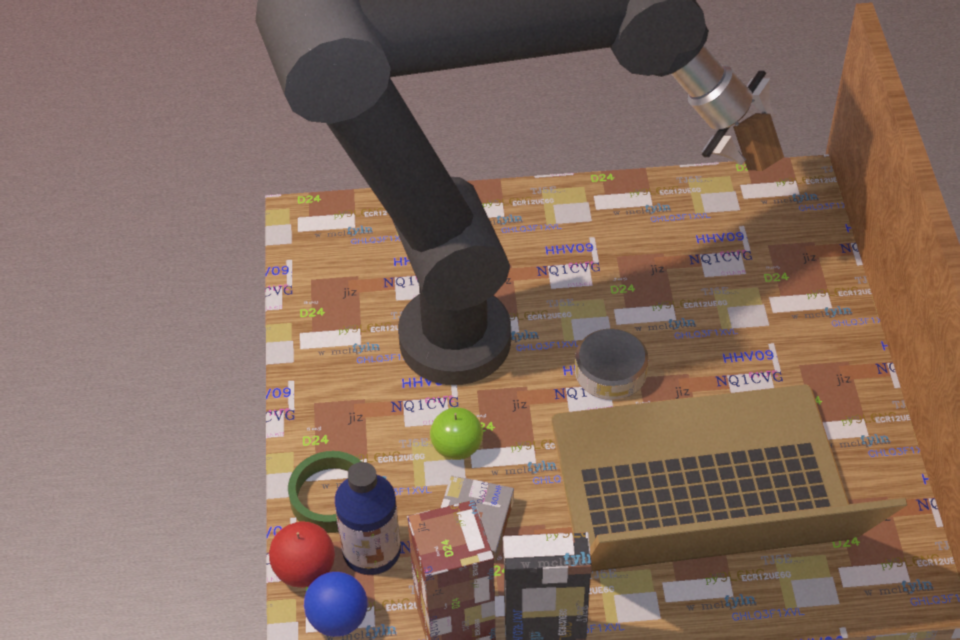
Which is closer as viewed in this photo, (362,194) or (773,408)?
(773,408)

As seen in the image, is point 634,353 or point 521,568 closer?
point 521,568

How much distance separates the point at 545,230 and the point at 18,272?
123.8 cm

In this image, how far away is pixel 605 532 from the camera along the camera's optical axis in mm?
1800

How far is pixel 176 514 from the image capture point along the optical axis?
261.5 centimetres

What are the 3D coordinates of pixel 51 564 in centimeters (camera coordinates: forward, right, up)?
(256.1, -66.4, -37.9)

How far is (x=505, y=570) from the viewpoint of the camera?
5.235ft

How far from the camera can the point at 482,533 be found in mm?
1612

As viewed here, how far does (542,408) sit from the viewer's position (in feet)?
6.309

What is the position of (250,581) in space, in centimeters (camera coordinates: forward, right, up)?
(253.6, -35.2, -40.1)

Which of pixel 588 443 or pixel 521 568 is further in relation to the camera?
pixel 588 443

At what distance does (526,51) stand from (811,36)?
1.765 metres

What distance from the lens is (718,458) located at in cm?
185.9

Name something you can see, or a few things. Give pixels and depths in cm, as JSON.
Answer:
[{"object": "box", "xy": [547, 586], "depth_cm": 161.6}, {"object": "bottle", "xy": [367, 520], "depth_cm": 170.5}]

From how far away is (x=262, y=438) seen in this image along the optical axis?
8.877 feet

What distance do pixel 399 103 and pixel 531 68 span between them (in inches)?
65.10

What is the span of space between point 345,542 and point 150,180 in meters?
1.496

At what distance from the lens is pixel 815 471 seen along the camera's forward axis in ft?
6.054
